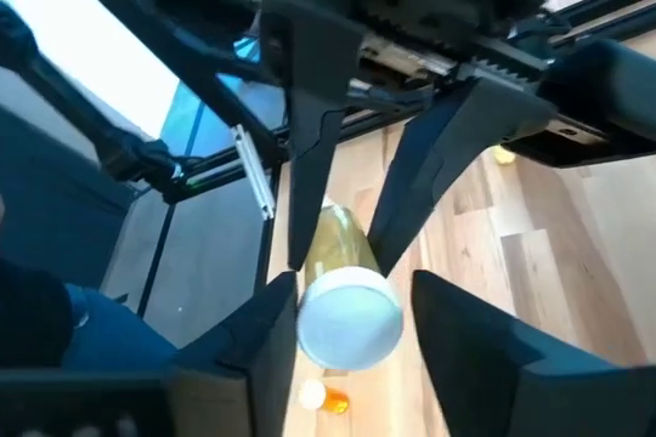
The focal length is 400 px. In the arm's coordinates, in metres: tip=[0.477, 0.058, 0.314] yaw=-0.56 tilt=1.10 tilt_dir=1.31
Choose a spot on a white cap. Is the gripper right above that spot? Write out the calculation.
White cap: pixel (349, 319)
Where the gripper would land: (362, 286)
Offset right in the image: about -0.002 m
Offset up in the image: about -0.012 m
Image right, in the arm's axes = (cos(yaw), sin(yaw)) = (cos(-0.56), sin(-0.56)) = (0.847, -0.531)
Image up, in the arm's axes = (-sin(yaw), cos(yaw)) = (0.531, 0.847)
Move = offset right * image right + offset up * image up = -0.002 * (0.847, -0.531) + (-0.012) * (0.531, 0.847) = (-0.008, -0.009) m
Goal = tip + move = (0.477, 0.058) + (-0.008, -0.009) = (0.469, 0.049) m
Length of the move = sqrt((-0.008)^2 + (-0.009)^2) = 0.012 m
Lined up (within 0.02 m)? 0.012 < 0.02, so yes
